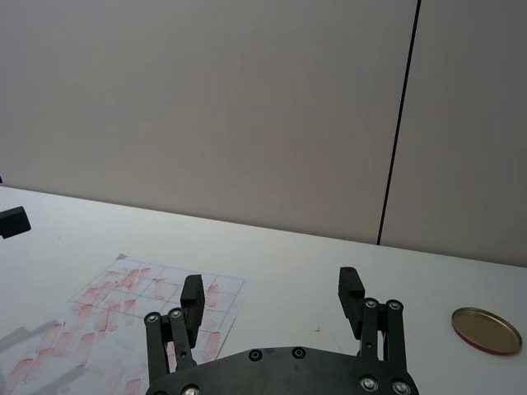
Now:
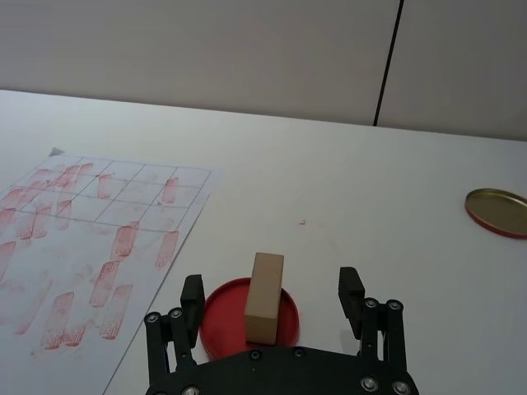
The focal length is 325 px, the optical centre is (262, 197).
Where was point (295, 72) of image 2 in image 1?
[312, 200]
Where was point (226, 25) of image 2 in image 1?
[260, 165]
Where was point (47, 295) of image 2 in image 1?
[120, 379]
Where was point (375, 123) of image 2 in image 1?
[378, 242]
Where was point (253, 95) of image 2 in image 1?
[278, 215]
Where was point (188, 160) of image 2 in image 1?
[226, 270]
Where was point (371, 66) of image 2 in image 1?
[373, 200]
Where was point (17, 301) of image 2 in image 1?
[99, 383]
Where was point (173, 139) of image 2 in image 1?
[213, 250]
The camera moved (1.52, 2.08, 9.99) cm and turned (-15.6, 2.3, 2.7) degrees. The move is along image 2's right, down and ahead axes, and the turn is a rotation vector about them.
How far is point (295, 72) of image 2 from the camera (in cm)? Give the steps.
Same point in image 1: (312, 200)
Lens distortion: small
Corrected for the turn = (312, 200) rotated by (15.6, -2.3, -2.7) degrees = (298, 108)
Disparity in y = 108 - 72 = 36 px
Pixels from centre = 108 - 197 = -89 px
Depth = (focal length * move down - pixels from centre * move ahead) / disparity = (325 * 2.08 - (-89) * 9.99) / 36 = (676 - (-889.11)) / 36 = 1565.11 / 36 = 43.5 cm
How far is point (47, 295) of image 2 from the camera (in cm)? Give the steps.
Same point in image 1: (120, 379)
Lens distortion: small
Corrected for the turn = (120, 379) rotated by (15.6, -2.3, -2.7) degrees = (126, 284)
Disparity in x = 126 - 47 = 79 px
Pixels from centre = 126 - 262 = -136 px
Depth = (focal length * move right - pixels from centre * move ahead) / disparity = (325 * 1.52 - (-136) * 9.99) / 79 = (494 - (-1358.64)) / 79 = 1852.64 / 79 = 23.5 cm
